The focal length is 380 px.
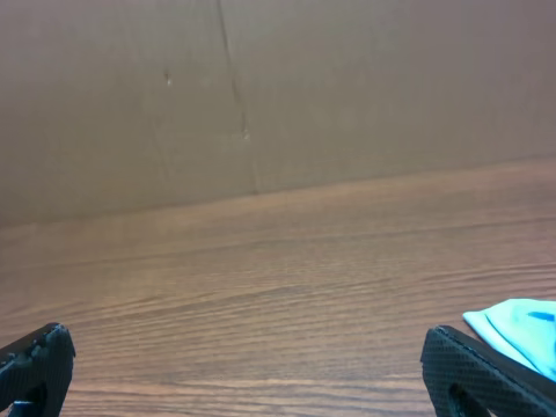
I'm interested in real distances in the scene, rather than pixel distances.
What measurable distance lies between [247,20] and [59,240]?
0.474m

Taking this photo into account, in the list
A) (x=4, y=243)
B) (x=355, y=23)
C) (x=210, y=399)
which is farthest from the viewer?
(x=4, y=243)

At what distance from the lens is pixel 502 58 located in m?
0.544

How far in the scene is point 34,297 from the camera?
48.1cm

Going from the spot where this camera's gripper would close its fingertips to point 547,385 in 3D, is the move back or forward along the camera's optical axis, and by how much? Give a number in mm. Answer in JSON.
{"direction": "back", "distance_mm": 28}

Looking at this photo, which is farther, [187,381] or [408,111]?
[408,111]

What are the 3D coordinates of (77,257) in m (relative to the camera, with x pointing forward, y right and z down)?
(0.560, -0.313, 0.077)

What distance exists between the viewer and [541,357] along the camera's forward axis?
0.277 meters

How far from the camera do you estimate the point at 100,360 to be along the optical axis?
1.185 ft

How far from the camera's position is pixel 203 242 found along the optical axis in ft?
1.763

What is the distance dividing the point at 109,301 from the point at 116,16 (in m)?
0.404

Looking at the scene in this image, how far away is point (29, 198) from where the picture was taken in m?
0.676

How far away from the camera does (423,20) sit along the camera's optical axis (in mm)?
522

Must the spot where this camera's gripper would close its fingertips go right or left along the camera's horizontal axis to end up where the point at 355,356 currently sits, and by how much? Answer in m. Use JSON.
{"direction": "right", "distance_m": 0.073}

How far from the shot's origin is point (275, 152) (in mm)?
619

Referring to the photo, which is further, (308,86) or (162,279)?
(308,86)

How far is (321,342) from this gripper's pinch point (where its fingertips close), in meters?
0.269

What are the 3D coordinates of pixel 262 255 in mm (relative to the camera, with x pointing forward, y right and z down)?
(483, -21, 60)

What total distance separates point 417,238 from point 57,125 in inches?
23.10

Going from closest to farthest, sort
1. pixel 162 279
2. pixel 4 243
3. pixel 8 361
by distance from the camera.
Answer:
pixel 8 361 < pixel 162 279 < pixel 4 243

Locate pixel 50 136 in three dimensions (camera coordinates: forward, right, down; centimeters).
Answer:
(61.6, -39.4, -12.5)

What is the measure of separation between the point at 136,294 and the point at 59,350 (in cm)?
39.2

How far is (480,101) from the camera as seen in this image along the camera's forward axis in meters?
0.571

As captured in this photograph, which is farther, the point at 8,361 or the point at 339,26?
the point at 339,26

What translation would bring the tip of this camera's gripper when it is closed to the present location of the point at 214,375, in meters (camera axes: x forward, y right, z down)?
(0.232, -0.048, 0.113)

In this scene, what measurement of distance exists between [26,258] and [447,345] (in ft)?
2.214

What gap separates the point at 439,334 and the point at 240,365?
275 millimetres
